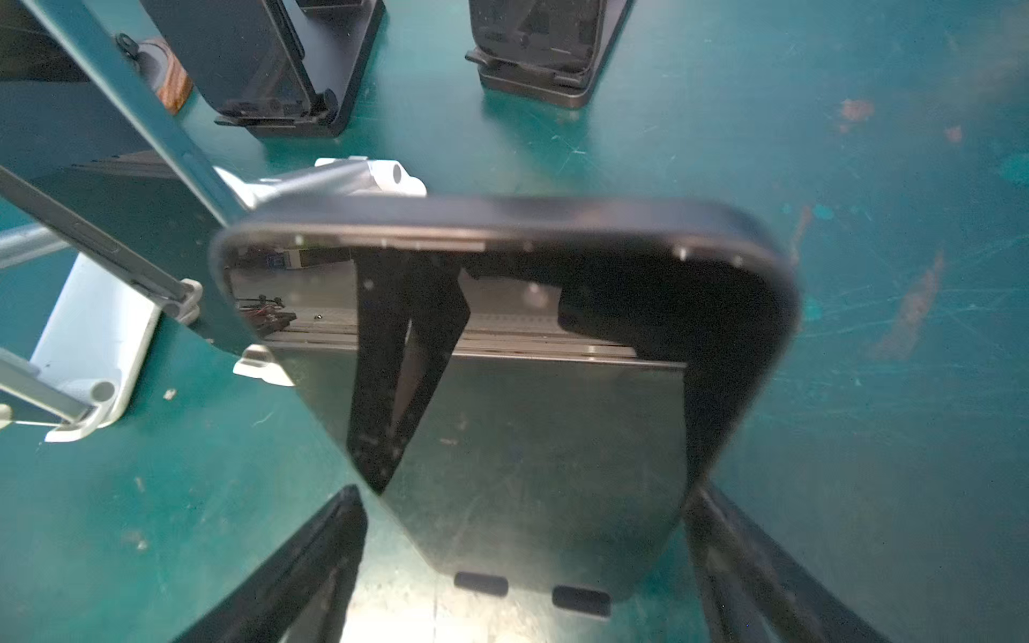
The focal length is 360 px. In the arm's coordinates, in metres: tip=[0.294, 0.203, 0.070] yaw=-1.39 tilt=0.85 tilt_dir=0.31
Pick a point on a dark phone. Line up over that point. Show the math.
Dark phone: pixel (530, 32)
Spot straight below the gripper: (533, 497)
Error right in the picture ≈ 0.004 m
Error up in the picture ≈ 0.207 m
Picture right, in the arm's axes = (cos(yaw), sin(yaw)) = (cos(-1.39), sin(-1.39)) = (0.180, -0.984)
Picture up, in the arm's axes = (-sin(yaw), cos(yaw)) = (0.984, 0.180)
Move = error right × picture right + error up × picture up = 0.004 × (0.180, -0.984) + 0.207 × (0.984, 0.180) = (0.204, 0.033) m
Target = tip + move = (0.294, 0.203) + (0.204, 0.033) = (0.498, 0.236) m
Length of the move = √(0.204² + 0.033²) = 0.207 m
Already lined up (within 0.02 m)? 0.207 ≥ 0.02, so no
